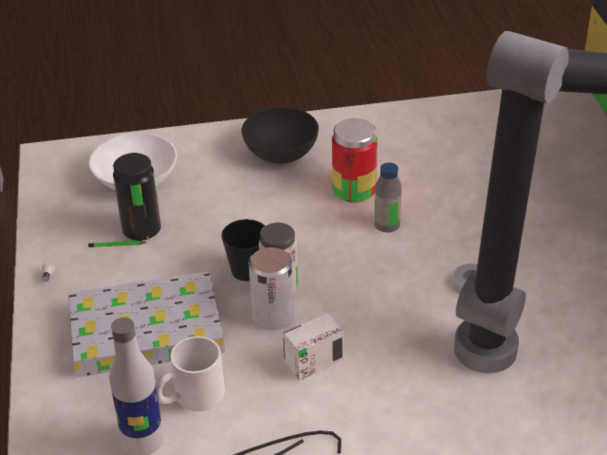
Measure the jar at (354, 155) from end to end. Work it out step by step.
Real size ≈ 14.9 cm
Endpoints: (354, 118), (354, 202)
Size in pixels = 202 - 118 = 84 px
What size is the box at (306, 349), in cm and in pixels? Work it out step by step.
Real size ≈ 9.9 cm
Endpoints: (284, 359), (342, 333)
Size in pixels = √((342 - 284)² + (359 - 333)²) = 64 px
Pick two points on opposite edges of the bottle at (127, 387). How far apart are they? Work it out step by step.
Real size ≈ 5.9 cm
Endpoints: (111, 390), (155, 382)
Size in pixels = √((155 - 111)² + (390 - 382)²) = 45 px
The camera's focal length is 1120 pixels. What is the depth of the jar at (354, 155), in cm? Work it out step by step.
Distance = focal length × real size / size in pixels = 1120 × 14.9 / 84 = 198.7 cm
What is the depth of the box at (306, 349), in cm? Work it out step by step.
Distance = focal length × real size / size in pixels = 1120 × 9.9 / 64 = 173.2 cm
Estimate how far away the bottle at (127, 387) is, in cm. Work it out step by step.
Distance = focal length × real size / size in pixels = 1120 × 5.9 / 45 = 146.8 cm
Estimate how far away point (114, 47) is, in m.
3.768
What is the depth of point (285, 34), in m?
3.809
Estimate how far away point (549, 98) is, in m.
1.409
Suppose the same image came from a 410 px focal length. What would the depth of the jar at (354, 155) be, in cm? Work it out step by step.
Distance = focal length × real size / size in pixels = 410 × 14.9 / 84 = 72.7 cm
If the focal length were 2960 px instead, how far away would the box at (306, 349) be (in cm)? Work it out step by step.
Distance = focal length × real size / size in pixels = 2960 × 9.9 / 64 = 457.9 cm
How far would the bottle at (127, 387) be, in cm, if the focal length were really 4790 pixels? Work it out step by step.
Distance = focal length × real size / size in pixels = 4790 × 5.9 / 45 = 628.0 cm
